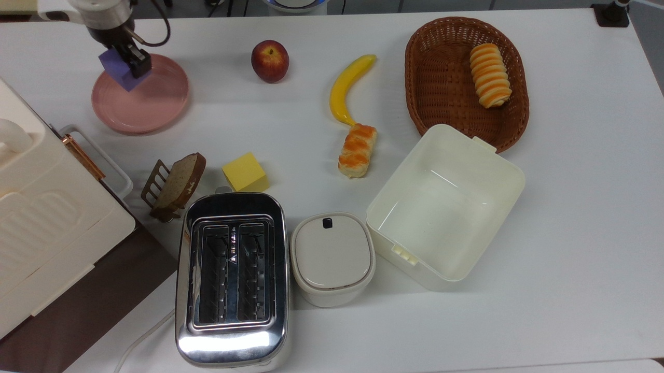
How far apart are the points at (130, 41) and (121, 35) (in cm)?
2.9
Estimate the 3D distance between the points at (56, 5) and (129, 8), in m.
0.098
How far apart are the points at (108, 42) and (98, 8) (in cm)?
9.7
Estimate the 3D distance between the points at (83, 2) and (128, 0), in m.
0.071
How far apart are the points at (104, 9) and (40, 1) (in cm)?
9.9
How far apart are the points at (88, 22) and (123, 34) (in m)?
0.062
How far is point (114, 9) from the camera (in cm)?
68.6
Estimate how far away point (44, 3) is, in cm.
68.1
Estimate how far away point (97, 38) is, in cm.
75.1
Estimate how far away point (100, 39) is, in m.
0.750
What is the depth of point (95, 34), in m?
0.741
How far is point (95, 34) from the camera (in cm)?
74.4
